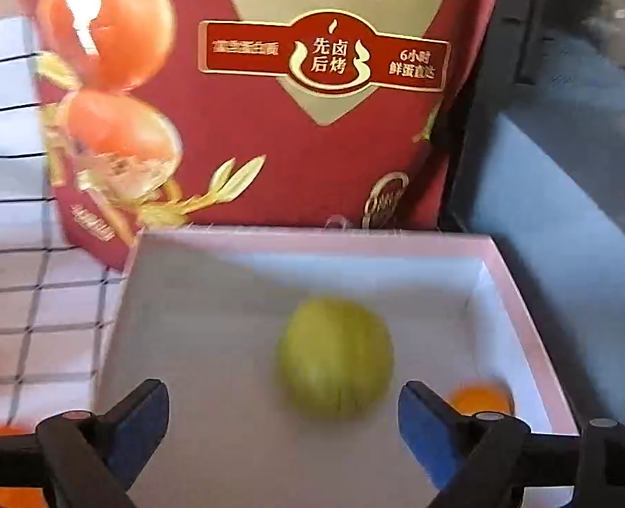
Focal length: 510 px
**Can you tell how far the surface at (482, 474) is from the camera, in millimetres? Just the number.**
71

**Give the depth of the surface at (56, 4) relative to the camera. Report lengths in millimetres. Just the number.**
223

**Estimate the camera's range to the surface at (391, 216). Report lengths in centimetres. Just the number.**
29

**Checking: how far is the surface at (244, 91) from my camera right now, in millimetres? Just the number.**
237

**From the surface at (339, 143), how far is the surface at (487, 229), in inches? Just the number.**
5

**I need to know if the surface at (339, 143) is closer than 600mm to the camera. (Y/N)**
Y

